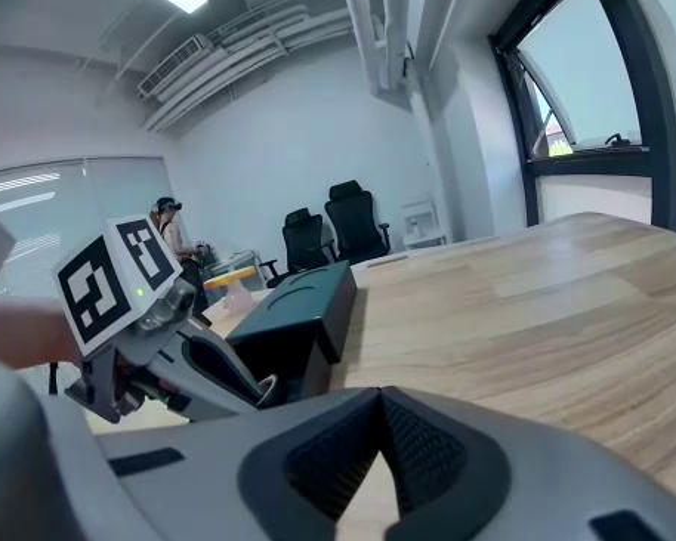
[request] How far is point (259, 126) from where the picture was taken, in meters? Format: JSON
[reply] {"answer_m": 2.391}
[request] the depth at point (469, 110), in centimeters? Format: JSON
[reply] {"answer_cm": 107.5}
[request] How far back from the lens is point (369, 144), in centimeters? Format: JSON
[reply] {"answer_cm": 221.3}
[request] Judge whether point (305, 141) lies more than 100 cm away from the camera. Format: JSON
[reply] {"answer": true}
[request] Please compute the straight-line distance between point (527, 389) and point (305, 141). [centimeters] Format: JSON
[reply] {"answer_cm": 274.5}
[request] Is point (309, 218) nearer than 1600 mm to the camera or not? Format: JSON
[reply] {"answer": false}
